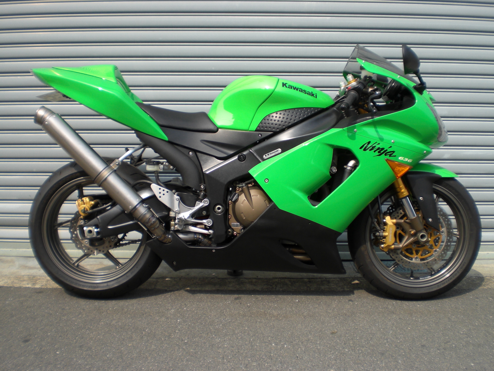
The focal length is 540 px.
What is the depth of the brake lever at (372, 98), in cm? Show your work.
Edges: (377, 91), (372, 112)
True size ≈ 8.3 cm
Apparent size = sqrt((377 - 372)^2 + (112 - 91)^2) = 22 px
Distance from the camera = focal length * true size / apparent size = 540 * 8.3 / 22 = 203.7 cm
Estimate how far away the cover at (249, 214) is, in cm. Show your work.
Edges: (228, 223), (262, 190)
True size ≈ 19.2 cm
Apparent size = sqrt((262 - 228)^2 + (223 - 190)^2) = 47 px
Distance from the camera = focal length * true size / apparent size = 540 * 19.2 / 47 = 220.6 cm
